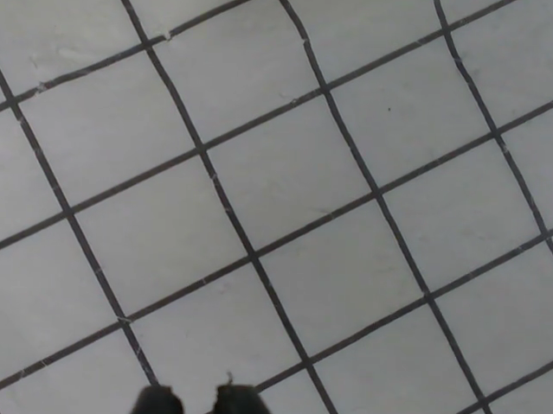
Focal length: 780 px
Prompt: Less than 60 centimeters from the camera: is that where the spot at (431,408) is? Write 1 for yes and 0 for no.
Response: 1

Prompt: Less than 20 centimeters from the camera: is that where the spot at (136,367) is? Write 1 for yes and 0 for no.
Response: 0

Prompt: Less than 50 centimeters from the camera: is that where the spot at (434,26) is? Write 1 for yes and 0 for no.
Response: 1

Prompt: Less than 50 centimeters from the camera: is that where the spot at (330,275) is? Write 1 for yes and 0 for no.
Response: 1

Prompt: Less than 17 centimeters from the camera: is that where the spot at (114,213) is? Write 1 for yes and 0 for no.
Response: 0

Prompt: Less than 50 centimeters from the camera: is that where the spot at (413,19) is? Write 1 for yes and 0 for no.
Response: 1

